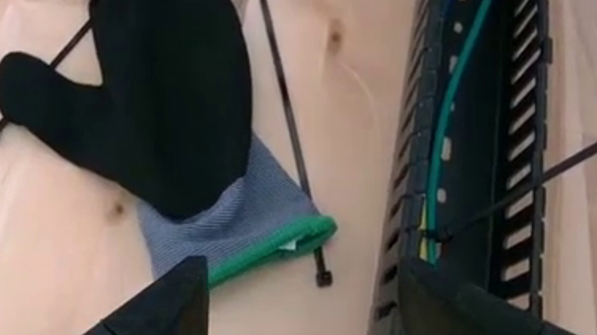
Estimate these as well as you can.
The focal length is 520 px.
Distance of the spot at pixel [507, 108] from the lens in centimeters? Leave out the unit. 26
For this photo, is the spot at pixel [523, 257] or the spot at pixel [64, 51] closer to the camera? spot at pixel [523, 257]
How far back from the lens is the spot at pixel [354, 69] in centimeters? Leave out the unit. 27
So how far away from us is the spot at pixel [581, 19] in this picture in centimeters? Leave out the unit. 30
How much distance lies between the spot at pixel [315, 137] and the spot at pixel [354, 69], point to point in centimeters? Leave out the unit. 5
How far into the scene is the spot at pixel [315, 137], counting from the camera in centimeters? Leave out the unit. 25
